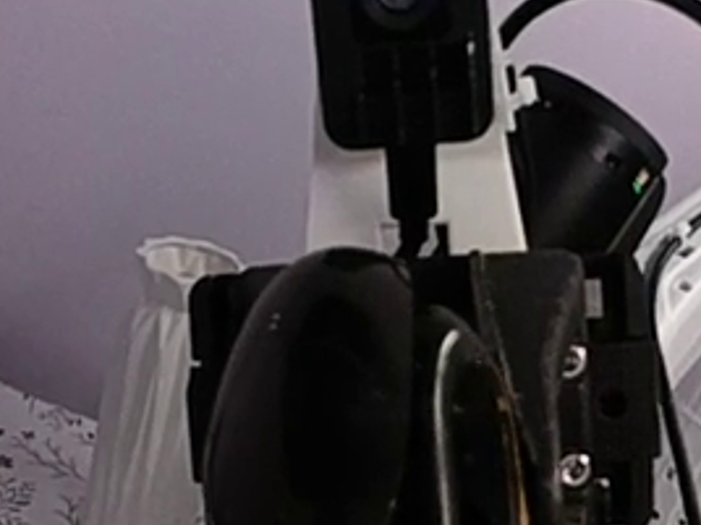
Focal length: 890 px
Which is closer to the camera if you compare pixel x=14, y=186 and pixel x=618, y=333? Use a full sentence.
Between pixel x=14, y=186 and pixel x=618, y=333, the lens is nearest to pixel x=618, y=333.

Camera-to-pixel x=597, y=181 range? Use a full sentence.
Pixel x=597, y=181 is at a depth of 25.2 cm.

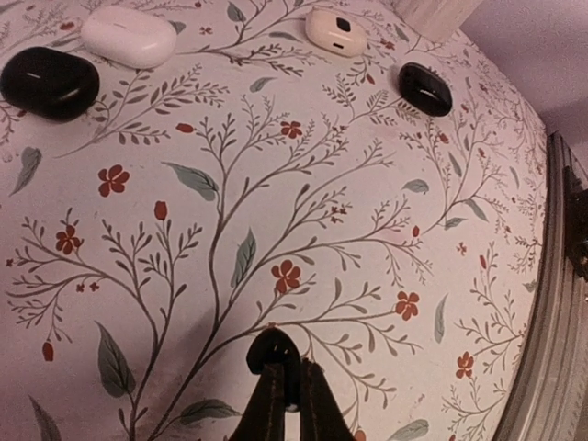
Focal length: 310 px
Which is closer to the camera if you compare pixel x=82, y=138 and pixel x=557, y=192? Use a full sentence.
Between pixel x=82, y=138 and pixel x=557, y=192, the lens is nearest to pixel x=82, y=138.

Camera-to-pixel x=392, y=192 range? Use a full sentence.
Pixel x=392, y=192 is at a depth of 19.3 cm.

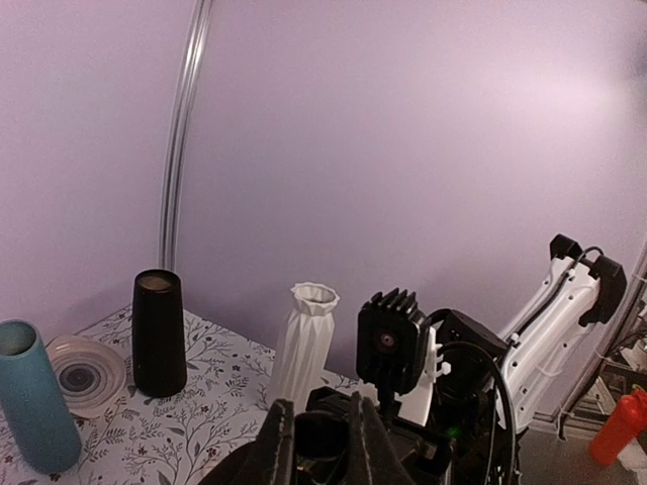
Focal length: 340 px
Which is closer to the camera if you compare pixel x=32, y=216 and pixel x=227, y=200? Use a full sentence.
Between pixel x=32, y=216 and pixel x=227, y=200, the lens is nearest to pixel x=32, y=216.

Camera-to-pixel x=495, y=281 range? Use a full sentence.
Pixel x=495, y=281 is at a depth of 59.9 cm.

